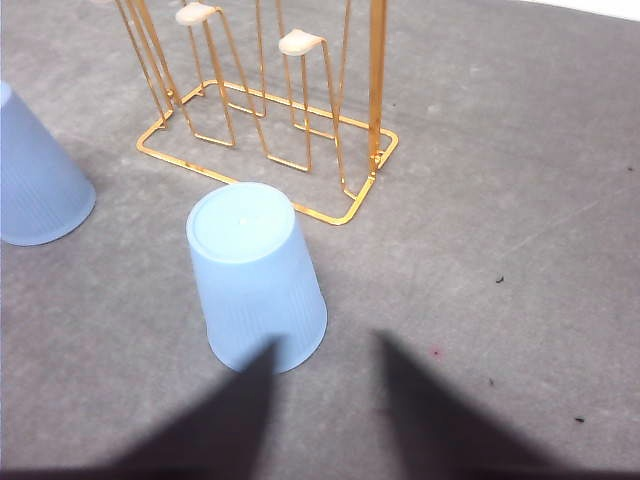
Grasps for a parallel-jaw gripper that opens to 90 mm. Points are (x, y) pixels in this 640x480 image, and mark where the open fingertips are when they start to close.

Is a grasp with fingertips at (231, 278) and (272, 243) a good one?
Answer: No

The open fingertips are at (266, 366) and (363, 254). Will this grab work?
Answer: No

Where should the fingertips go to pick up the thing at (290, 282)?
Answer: [[178, 286], [322, 245]]

